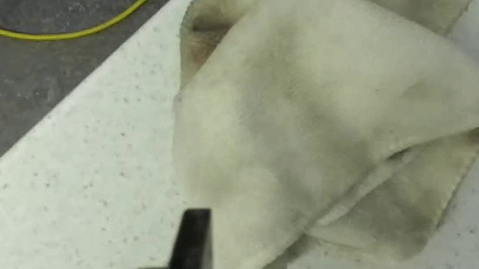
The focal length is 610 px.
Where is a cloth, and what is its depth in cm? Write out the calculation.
Pixel: (307, 132)
Edges: (174, 151), (454, 45)
Apparent span = √((454 − 174)² + (151 − 45)²) = 299 px
Actual span ≈ 13.5 cm
Depth = focal length × actual span / apparent span = 610 × 13.5 / 299 = 27.5 cm
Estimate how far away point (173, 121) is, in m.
0.289
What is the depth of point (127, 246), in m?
0.305
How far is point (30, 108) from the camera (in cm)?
115.3
